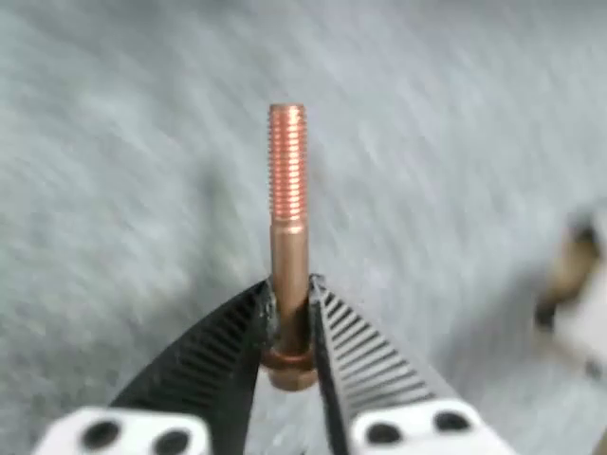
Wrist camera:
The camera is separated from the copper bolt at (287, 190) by 113 millimetres.
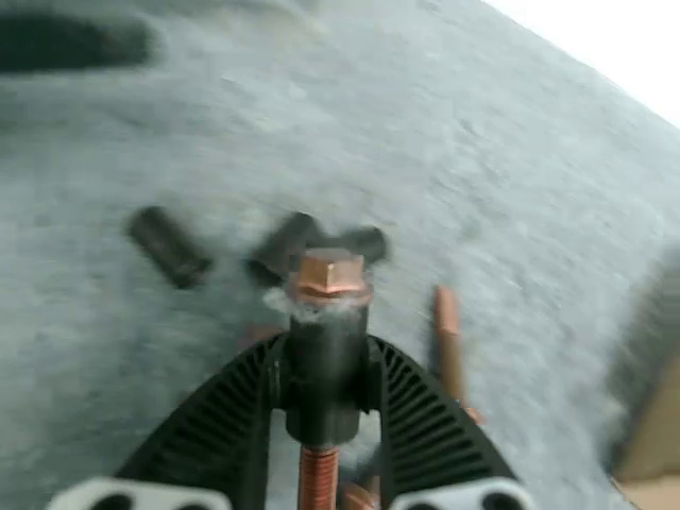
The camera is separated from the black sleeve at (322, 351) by 115 millimetres.
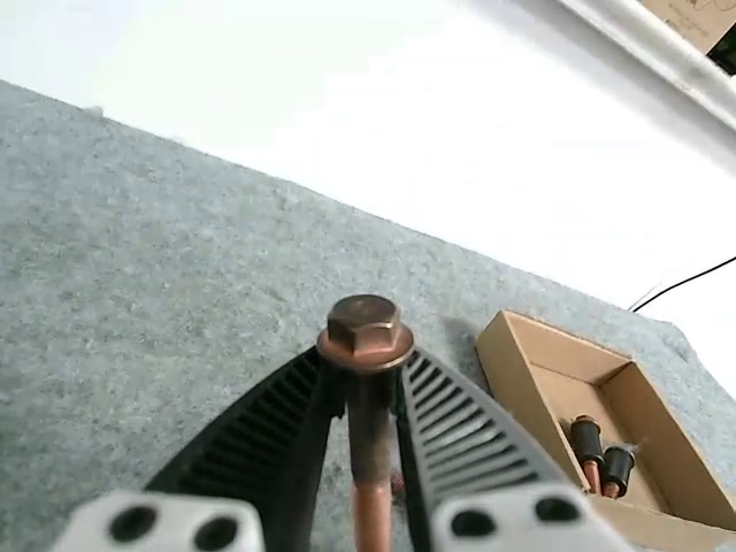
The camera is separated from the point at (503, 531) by 70 millimetres.
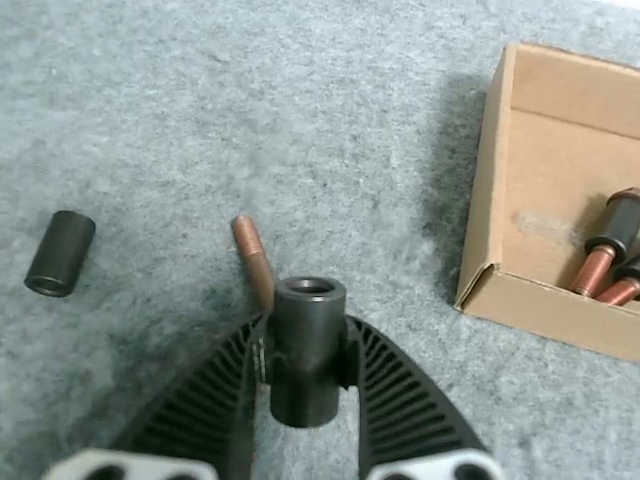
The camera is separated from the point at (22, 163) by 223 millimetres.
